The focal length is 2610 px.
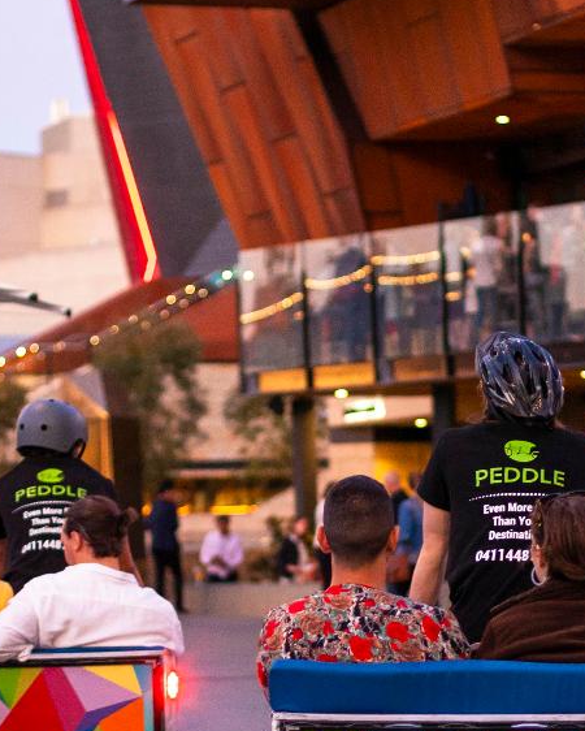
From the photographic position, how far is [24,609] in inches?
324

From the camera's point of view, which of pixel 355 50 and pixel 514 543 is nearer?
pixel 514 543

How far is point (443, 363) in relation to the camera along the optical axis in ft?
105

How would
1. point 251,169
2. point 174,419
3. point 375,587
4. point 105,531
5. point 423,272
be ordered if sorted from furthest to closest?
point 174,419, point 251,169, point 423,272, point 105,531, point 375,587

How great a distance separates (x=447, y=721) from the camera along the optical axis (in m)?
5.63

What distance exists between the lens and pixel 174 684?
8067 mm

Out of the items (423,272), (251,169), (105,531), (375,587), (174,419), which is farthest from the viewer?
(174,419)

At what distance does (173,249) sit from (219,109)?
2240 centimetres

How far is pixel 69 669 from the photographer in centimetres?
779

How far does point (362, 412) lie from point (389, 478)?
4.77 meters

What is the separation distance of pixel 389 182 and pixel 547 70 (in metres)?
4.89

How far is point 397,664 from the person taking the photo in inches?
226

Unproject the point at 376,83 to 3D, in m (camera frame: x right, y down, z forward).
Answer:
(1.12, -3.76, 34.79)

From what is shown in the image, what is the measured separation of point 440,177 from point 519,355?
2925 centimetres

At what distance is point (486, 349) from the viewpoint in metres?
7.32

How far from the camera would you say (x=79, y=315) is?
6608 cm

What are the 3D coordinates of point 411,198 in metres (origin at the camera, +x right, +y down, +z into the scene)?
(1.66, -2.32, 36.31)

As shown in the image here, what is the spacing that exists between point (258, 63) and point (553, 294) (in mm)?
9175

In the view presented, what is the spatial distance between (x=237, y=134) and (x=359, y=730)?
33619 mm

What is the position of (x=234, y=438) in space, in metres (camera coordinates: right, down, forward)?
(-1.33, 1.69, 60.26)

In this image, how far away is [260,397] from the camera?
39.7m

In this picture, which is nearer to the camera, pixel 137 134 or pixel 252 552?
pixel 252 552

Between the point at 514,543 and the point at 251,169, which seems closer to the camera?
the point at 514,543
